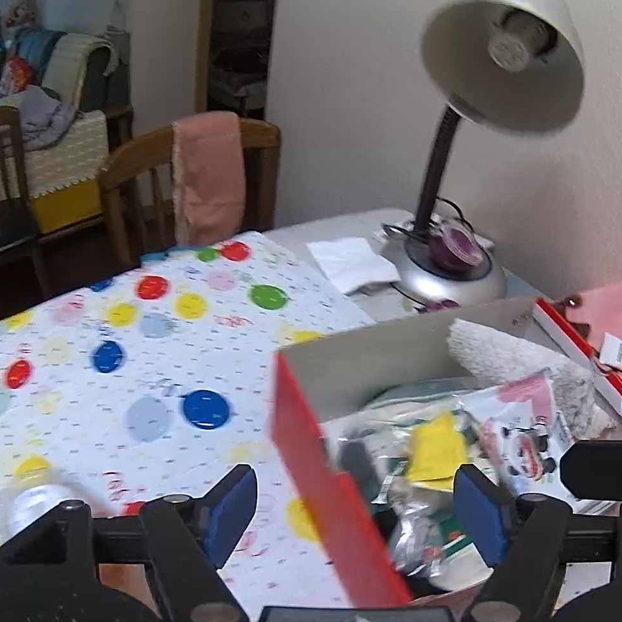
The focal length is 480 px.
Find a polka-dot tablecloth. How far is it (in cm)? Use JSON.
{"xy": [106, 356], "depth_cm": 46.0}
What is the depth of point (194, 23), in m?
1.560
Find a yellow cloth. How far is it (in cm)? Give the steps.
Position in the image: (435, 446)
Endpoints: (409, 446), (469, 455)
Size in the image = √((469 - 409)² + (455 - 446)²) = 61 px
Actual size ≈ 4.4 cm
Distance = focal length · actual size / size in the image = 480 · 4.4 / 61 = 34.6 cm
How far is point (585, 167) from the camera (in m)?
0.591
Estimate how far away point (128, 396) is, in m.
0.431
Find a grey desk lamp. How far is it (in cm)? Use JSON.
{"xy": [502, 62], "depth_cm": 34.3}
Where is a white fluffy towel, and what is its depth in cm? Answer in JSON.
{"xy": [521, 359], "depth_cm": 38.3}
